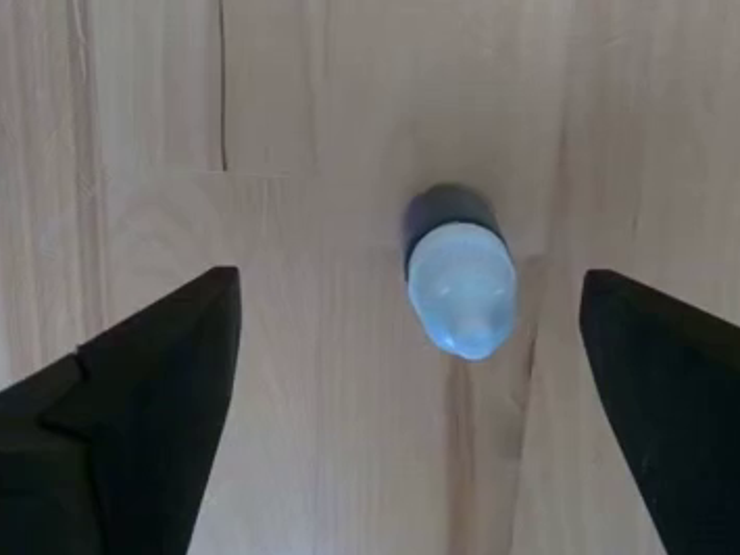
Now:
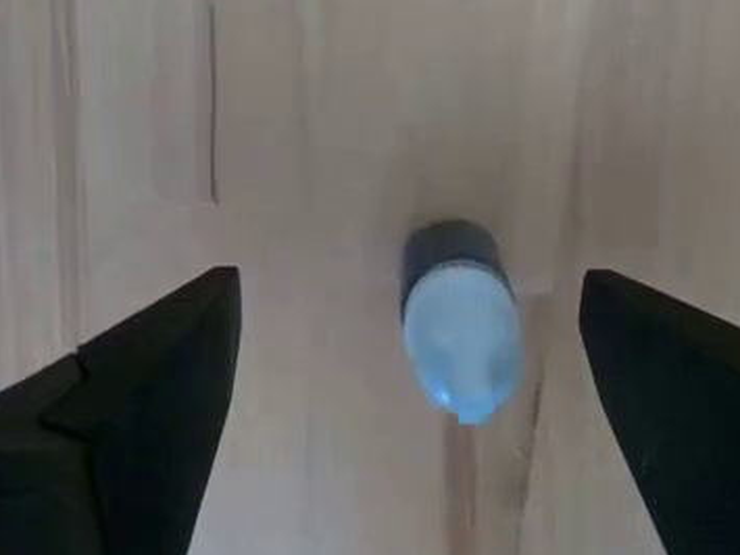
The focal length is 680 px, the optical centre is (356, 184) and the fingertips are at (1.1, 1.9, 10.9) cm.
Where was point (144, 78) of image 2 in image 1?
[157, 57]
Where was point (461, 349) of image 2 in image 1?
[462, 300]
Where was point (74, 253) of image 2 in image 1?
[93, 227]
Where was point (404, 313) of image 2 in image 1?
[408, 269]
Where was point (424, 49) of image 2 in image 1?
[421, 32]
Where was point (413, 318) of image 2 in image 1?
[416, 273]
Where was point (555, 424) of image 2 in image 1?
[549, 377]
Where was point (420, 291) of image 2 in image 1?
[422, 249]
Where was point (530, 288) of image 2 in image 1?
[525, 249]
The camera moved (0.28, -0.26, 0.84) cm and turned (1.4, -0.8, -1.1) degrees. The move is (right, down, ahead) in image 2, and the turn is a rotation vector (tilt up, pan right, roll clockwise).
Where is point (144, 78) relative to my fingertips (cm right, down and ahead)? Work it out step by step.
Match in image 1: (157, 57)
Lens distortion: small
Without the rotation = (157, 57) rotated by (-1.4, 0.8, 1.1) degrees = (170, 71)
Shift in x = 170 - 144 = 26 px
Pixels from centre = 170 - 356 = -186 px
Depth = (focal length * move right - pixels from centre * move ahead) / shift = (680 * 0.28 - (-186) * 0.84) / 26 = (190.4 - (-156.24)) / 26 = 346.64 / 26 = 13.3 cm
Right of the camera = (x - centre x) * depth / focal length = (144 - 356) * 13.3 / 680 = -4.1 cm
Down from the camera = (y - centre y) * depth / focal length = (78 - 184) * 13.3 / 680 = -2.1 cm
From the fingertips = (right, down, depth) - fingertips = (-4.1, -2.1, 13.3) - (1.1, 1.9, 10.9) = (-5.2, -4.0, 2.4) cm
Between the fingers? no
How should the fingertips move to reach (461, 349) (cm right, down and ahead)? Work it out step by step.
Match in image 1: (462, 300)
Lens distortion: small
Without the rotation = (462, 300) rotated by (-1.4, 0.8, 1.1) degrees = (470, 320)
Shift in y = 320 - 349 = -29 px
Pixels from centre = 320 - 184 = 136 px
Depth = (focal length * move down - pixels from centre * move ahead) / shift = (680 * (-0.26) - 136 * 0.84) / (-29) = (-176.8 - 114.24) / (-29) = -291.04 / (-29) = 10.0 cm
Right of the camera = (x - centre x) * depth / focal length = (461 - 356) * 10.0 / 680 = 1.5 cm
Down from the camera = (y - centre y) * depth / focal length = (349 - 184) * 10.0 / 680 = 2.4 cm
From the fingertips = (right, down, depth) - fingertips = (1.5, 2.4, 10.0) - (1.1, 1.9, 10.9) = (0.4, 0.5, -0.9) cm
Between the fingers? yes
